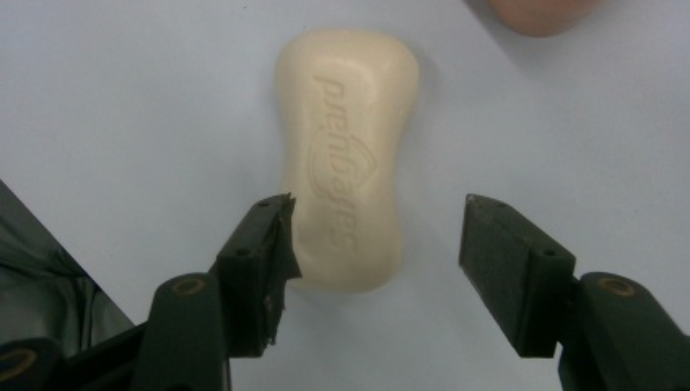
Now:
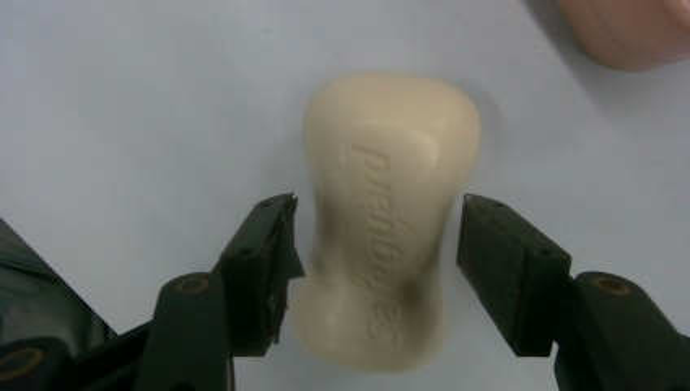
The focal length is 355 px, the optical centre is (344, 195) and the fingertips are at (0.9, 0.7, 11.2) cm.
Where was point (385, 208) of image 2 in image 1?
[341, 128]
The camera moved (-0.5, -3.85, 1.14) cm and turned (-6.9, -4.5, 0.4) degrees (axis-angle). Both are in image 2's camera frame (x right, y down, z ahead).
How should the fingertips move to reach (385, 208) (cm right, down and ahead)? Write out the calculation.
In image 1: (341, 128)
Lens distortion: small
Without the rotation = (341, 128) rotated by (6.9, 4.5, -0.4) degrees = (369, 82)
Shift in y = 82 − 208 = -126 px
Pixels from centre = 82 − 195 = -113 px
Depth = (focal length × move down − pixels from centre × move ahead) / shift = (355 × (-3.85) − (-113) × 1.14) / (-126) = (-1366.75 − (-128.82)) / (-126) = -1237.93 / (-126) = 9.8 cm
Right of the camera = (x − centre x) × depth / focal length = (385 − 344) × 9.8 / 355 = 1.1 cm
Down from the camera = (y − centre y) × depth / focal length = (208 − 195) × 9.8 / 355 = 0.4 cm
From the fingertips = (right, down, depth) − fingertips = (1.1, 0.4, 9.8) − (0.9, 0.7, 11.2) = (0.2, -0.3, -1.4) cm
Between the fingers? yes
